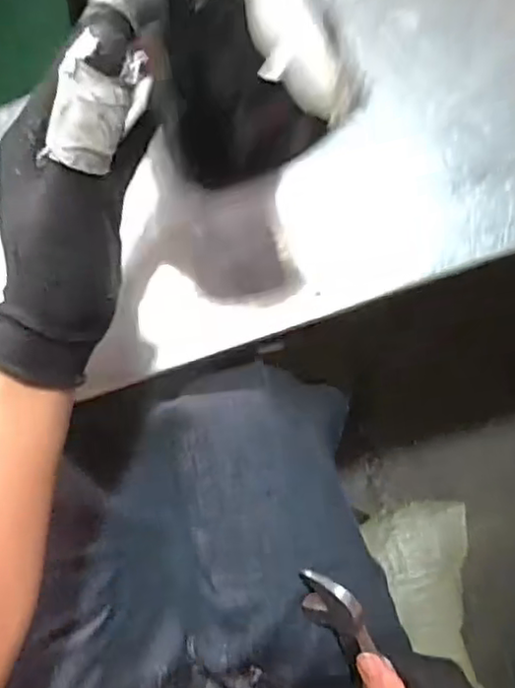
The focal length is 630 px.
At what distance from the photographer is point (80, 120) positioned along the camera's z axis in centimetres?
23.3

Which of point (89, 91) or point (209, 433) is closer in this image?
point (89, 91)

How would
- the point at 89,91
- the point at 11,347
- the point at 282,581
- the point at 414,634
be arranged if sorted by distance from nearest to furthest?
the point at 89,91, the point at 11,347, the point at 282,581, the point at 414,634

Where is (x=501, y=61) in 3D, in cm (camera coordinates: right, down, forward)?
(15.5, -17.9, 49.6)

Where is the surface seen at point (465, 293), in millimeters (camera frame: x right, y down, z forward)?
(338, -66, 1174)

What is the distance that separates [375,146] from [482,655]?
3.418ft

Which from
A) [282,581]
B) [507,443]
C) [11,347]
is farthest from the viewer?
[507,443]

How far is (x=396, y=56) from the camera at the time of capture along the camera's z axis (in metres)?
0.499

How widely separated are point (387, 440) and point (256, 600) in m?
0.779

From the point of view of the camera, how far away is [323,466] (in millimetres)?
476

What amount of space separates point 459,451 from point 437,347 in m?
0.198

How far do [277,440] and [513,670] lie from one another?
992 mm

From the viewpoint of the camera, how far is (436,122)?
1.620 ft

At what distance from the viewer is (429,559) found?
630 mm

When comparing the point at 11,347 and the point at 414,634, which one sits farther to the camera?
the point at 414,634

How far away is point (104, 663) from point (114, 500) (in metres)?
0.129

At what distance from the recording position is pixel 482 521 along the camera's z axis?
3.924 feet

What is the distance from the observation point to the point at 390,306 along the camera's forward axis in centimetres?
115.5

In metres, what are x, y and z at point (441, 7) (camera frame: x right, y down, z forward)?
(0.116, -0.216, 0.499)

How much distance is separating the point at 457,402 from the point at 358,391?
18.0cm

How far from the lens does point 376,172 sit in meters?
0.489

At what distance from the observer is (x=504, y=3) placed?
49.6 centimetres

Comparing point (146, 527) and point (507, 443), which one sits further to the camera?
point (507, 443)
